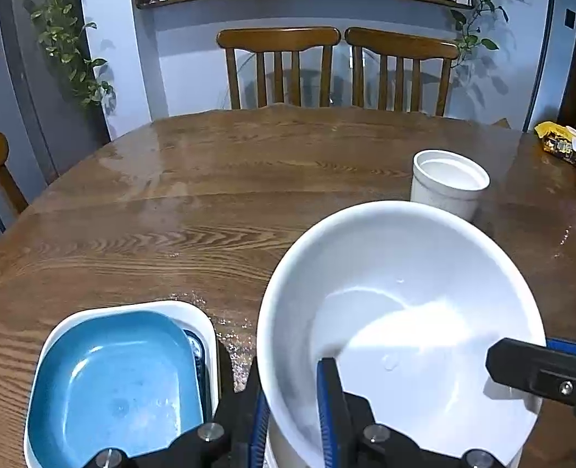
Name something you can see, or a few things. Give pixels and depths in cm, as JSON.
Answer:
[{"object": "bowl", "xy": [402, 331], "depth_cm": 14.7}]

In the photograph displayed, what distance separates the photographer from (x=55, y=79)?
95.5cm

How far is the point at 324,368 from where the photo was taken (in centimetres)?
10.5

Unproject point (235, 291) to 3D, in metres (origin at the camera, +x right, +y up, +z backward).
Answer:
(-0.044, -0.048, -0.279)

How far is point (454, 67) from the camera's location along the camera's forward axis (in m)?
1.248

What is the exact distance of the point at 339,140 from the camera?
0.516 meters

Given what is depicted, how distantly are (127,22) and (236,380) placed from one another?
1.391m

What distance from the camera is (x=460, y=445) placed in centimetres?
10.2

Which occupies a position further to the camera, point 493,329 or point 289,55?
point 289,55

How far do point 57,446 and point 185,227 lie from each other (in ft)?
0.829

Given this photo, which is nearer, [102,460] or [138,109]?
[102,460]

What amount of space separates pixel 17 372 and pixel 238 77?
51.91 inches

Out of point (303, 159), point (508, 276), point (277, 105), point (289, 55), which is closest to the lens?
point (508, 276)

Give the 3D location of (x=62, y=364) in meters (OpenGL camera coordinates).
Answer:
(-0.172, -0.091, -0.198)

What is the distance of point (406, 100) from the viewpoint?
1.258 metres

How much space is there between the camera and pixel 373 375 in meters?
0.136

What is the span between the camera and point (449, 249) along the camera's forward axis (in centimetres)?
13.8

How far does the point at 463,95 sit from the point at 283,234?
4.724ft
